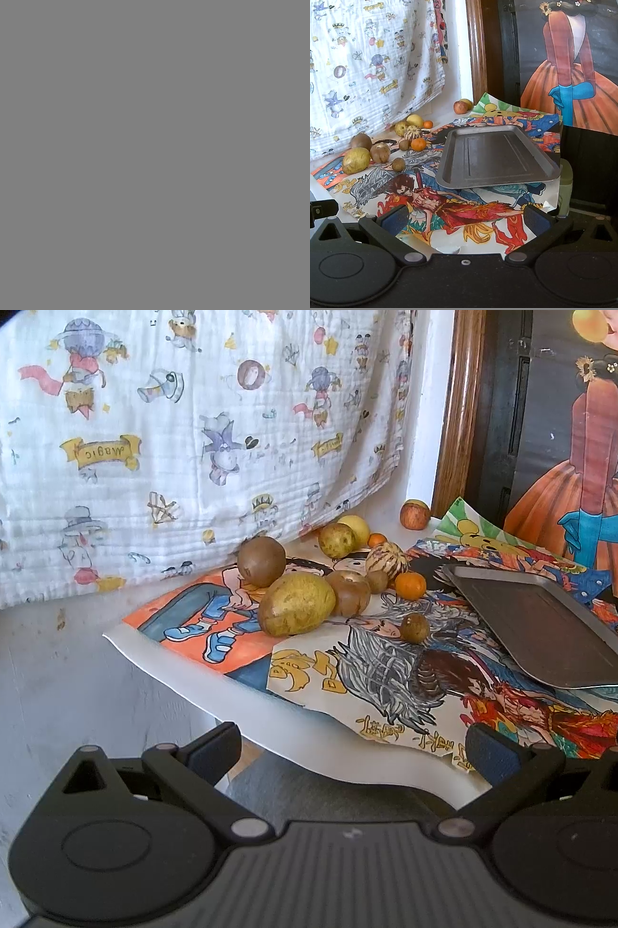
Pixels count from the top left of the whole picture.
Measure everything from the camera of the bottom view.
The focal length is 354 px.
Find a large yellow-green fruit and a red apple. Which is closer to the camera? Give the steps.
Large yellow-green fruit: pixel (295, 604), depth ≈ 28.2 cm
Red apple: pixel (415, 514), depth ≈ 71.9 cm
Depths: 28.2 < 71.9
Answer: large yellow-green fruit
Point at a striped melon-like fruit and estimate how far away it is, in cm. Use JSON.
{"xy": [386, 558], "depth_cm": 40.8}
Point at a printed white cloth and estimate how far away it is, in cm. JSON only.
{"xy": [160, 452], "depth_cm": 23.9}
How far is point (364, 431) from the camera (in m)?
0.526
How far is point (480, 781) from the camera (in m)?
0.178
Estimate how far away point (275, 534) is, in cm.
42.2
